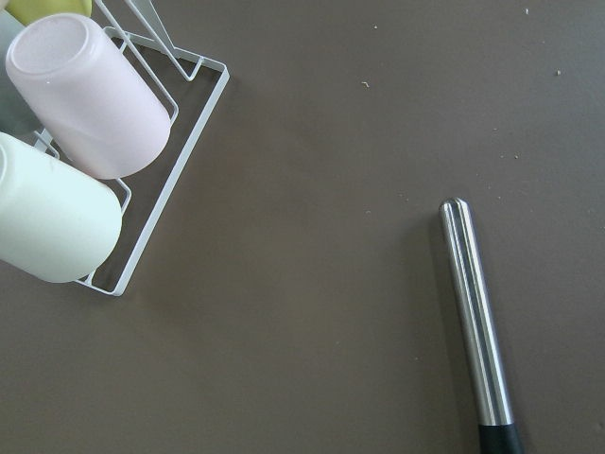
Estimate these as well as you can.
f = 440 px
The surface at (105, 392) sits 347 mm from the camera.
From the viewpoint of this photo, the surface at (107, 61) is 249 mm away.
Along the camera's viewing axis, the surface at (574, 374) is 336 mm out.
The surface at (38, 380) has a depth from the camera of 352 mm.
From where the picture was taken, the surface at (360, 116) is about 401 mm away.
